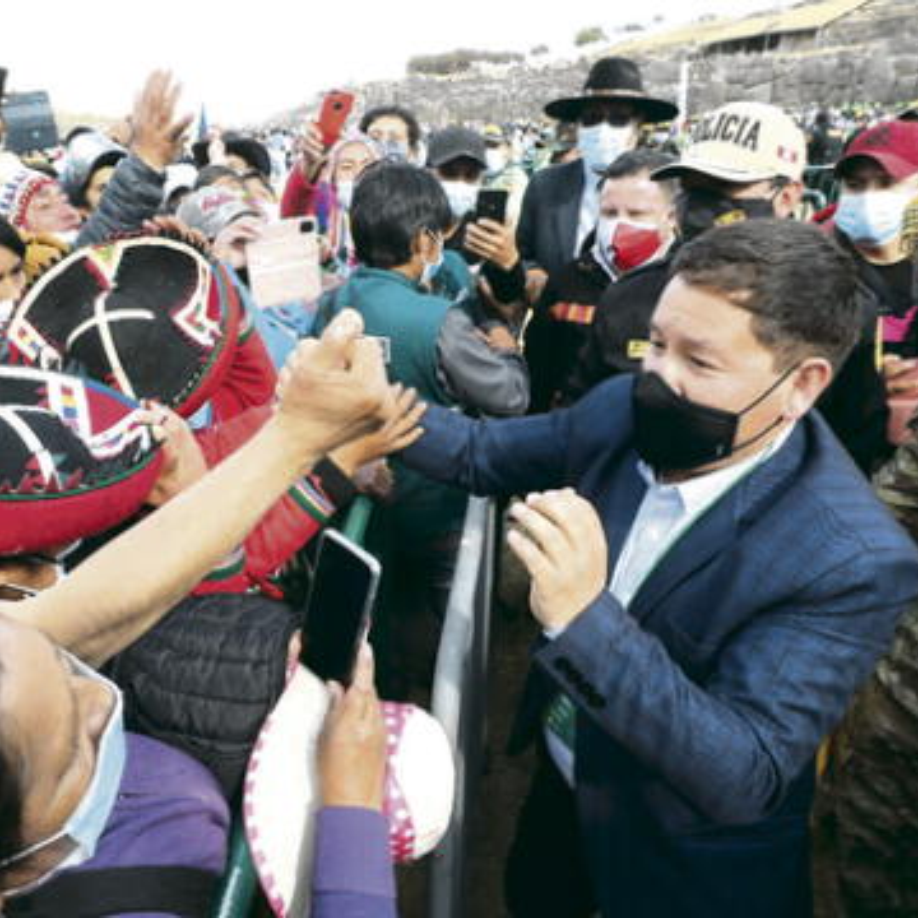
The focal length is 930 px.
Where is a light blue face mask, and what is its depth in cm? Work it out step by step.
Location: (90, 799)
Edges: (31, 891), (118, 689)
Span in the image = sqrt((118 - 31)**2 + (891 - 689)**2) = 220 px
Actual span ~ 15.6 cm
Depth = focal length * actual span / span in the image = 930 * 15.6 / 220 = 65.9 cm
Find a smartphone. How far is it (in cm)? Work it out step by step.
Location: (337, 608)
Edges: (327, 679), (348, 539)
Span in the image = sqrt((348 - 327)**2 + (679 - 539)**2) = 142 px
Actual span ~ 12.5 cm
Depth = focal length * actual span / span in the image = 930 * 12.5 / 142 = 81.9 cm
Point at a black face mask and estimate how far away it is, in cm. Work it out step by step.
Location: (687, 427)
Edges: (636, 432), (776, 422)
Span in the image = sqrt((776 - 636)**2 + (432 - 422)**2) = 140 px
Actual span ~ 15.0 cm
Depth = focal length * actual span / span in the image = 930 * 15.0 / 140 = 99.6 cm
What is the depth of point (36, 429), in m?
0.783
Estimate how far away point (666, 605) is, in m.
0.967
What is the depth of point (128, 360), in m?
1.039
